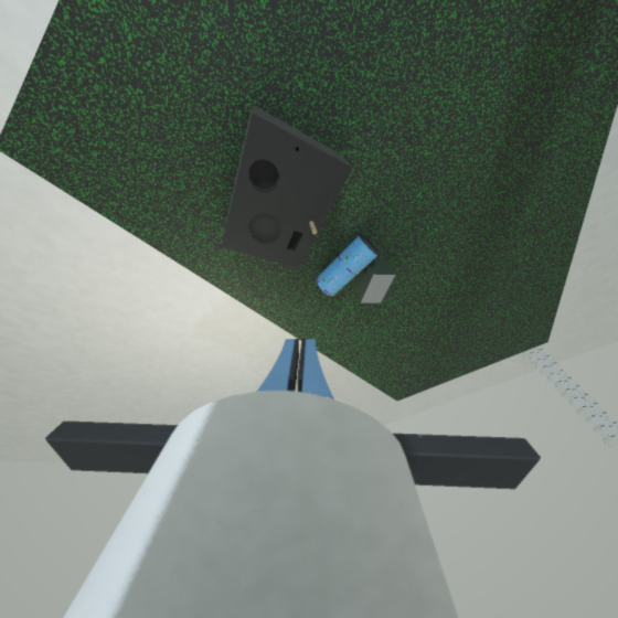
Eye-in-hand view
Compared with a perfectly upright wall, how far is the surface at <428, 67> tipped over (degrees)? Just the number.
90
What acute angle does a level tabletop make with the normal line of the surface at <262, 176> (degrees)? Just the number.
90
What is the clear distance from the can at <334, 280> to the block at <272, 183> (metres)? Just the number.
0.076
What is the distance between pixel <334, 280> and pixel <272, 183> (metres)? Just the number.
0.217
